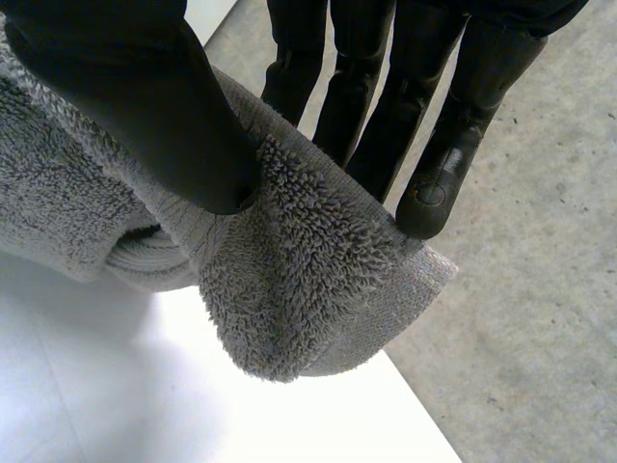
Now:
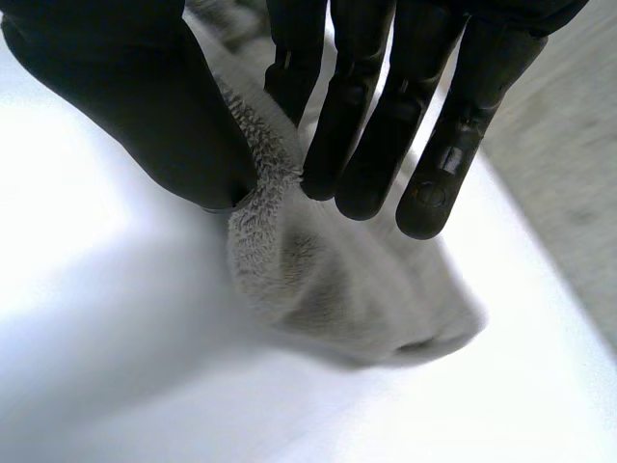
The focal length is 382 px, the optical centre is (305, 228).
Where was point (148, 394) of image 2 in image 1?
out of view
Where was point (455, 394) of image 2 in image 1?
out of view
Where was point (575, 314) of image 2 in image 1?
[405, 397]
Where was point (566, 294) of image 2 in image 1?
[397, 379]
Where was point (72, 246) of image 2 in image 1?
out of view
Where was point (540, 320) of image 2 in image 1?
[371, 411]
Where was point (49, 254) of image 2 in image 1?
out of view
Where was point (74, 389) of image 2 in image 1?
out of view
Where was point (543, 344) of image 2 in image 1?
[372, 435]
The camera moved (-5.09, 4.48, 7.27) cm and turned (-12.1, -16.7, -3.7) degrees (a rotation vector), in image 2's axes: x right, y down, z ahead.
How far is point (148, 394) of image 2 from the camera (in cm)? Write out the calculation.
Same point in image 1: out of view, so can't triangulate
Estimated depth ≈ 18.1 cm
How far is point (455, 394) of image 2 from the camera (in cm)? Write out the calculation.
Same point in image 1: out of view, so can't triangulate
Estimated depth ≈ 30.3 cm
